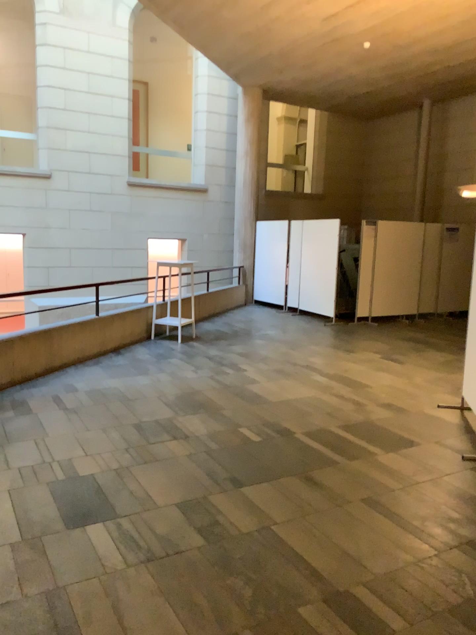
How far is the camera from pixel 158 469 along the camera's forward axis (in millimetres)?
3529

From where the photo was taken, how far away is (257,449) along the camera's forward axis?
12.9 ft

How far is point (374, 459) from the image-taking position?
3.79 metres

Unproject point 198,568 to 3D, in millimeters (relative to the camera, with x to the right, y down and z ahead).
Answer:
(-183, 1218, 2496)

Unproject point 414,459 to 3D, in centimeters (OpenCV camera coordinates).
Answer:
(128, 107, 381)

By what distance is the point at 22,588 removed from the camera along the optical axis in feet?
7.59

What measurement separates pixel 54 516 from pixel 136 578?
732 millimetres

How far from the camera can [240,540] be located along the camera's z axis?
8.95 ft

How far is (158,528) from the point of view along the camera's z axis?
111 inches

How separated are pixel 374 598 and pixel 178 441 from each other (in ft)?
6.53

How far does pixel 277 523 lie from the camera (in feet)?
9.52

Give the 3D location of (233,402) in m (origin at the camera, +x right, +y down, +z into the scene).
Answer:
(-0.04, 0.86, 4.97)

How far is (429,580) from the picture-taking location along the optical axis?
2.47 m

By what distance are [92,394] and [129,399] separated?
1.23 ft

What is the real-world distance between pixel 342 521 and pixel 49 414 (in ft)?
8.61

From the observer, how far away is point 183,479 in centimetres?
340
